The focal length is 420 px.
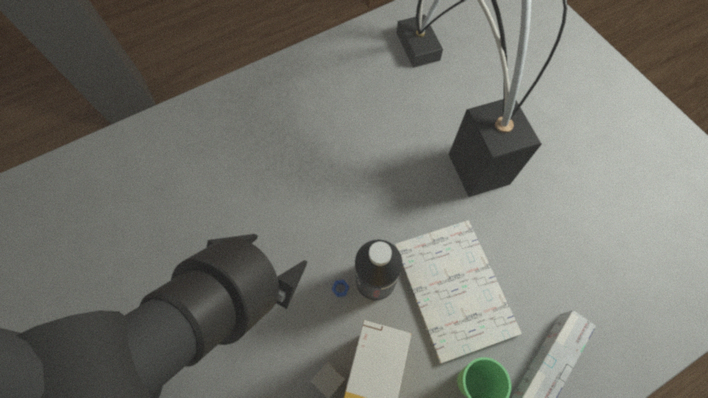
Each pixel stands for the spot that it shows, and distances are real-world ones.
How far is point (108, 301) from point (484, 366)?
622 mm

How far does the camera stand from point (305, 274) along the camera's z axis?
2.372ft

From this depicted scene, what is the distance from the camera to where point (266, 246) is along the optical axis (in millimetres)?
743

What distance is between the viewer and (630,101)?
2.817 feet

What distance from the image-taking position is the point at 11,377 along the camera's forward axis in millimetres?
214

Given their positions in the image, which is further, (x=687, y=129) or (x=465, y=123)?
(x=687, y=129)

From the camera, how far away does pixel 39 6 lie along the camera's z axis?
1.270 meters

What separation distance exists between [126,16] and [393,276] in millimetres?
2159

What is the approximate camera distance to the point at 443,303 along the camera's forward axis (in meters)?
0.688

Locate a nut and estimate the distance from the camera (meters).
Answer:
(338, 283), 0.703 meters

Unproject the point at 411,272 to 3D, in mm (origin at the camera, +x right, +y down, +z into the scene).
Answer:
(97, 125, 709)

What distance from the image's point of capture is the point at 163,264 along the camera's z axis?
73.2 cm

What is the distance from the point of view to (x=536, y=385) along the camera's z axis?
1.997 ft

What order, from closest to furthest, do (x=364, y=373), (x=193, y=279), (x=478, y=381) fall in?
(x=193, y=279), (x=364, y=373), (x=478, y=381)

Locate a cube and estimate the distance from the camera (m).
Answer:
(328, 380), 0.622 m

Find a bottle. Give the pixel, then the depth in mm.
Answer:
[377,268], 577 mm

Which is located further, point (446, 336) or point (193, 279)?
point (446, 336)

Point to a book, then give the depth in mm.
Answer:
(456,291), 695 mm

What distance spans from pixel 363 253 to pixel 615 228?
19.01 inches

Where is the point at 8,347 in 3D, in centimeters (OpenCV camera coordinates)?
(-18.3, 7.9, 22.1)

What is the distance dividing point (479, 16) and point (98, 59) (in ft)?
4.370
